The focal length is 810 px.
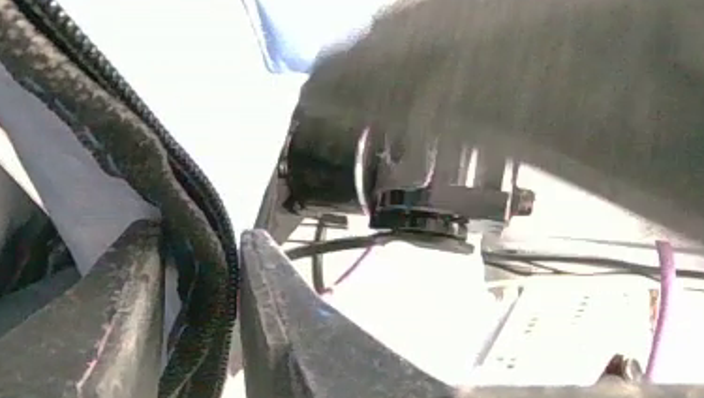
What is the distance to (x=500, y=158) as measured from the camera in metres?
0.09

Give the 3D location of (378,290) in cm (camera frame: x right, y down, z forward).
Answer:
(1.7, 6.7, 62.6)

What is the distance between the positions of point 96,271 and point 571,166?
6.5 cm

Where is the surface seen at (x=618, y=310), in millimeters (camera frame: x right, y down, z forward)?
(244, 103, 818)

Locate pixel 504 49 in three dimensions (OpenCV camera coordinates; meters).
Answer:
(0.014, -0.014, 0.081)

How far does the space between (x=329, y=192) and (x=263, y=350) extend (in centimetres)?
37.4

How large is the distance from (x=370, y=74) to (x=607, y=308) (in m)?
0.78

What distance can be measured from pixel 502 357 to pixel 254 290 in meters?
0.73

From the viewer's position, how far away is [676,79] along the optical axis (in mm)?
86

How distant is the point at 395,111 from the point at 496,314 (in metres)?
0.77

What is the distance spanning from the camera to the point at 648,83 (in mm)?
86

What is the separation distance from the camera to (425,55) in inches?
3.18

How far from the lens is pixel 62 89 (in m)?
0.10

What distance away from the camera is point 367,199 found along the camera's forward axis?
0.46 m

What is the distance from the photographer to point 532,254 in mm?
814

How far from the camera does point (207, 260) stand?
126 mm

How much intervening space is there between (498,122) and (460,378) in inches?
28.03

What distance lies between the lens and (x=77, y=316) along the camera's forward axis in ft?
0.31
